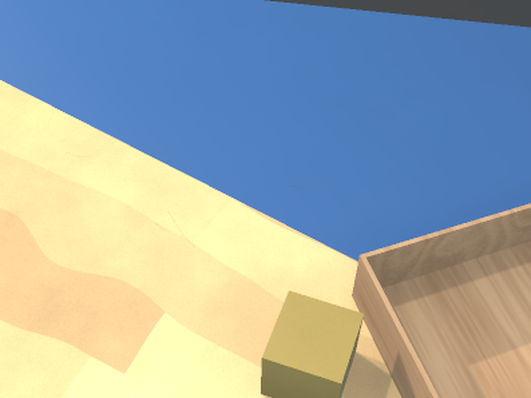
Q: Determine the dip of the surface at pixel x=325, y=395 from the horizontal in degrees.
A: 90 deg
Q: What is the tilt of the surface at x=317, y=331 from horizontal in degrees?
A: 0 deg
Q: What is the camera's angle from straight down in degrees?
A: 38 deg
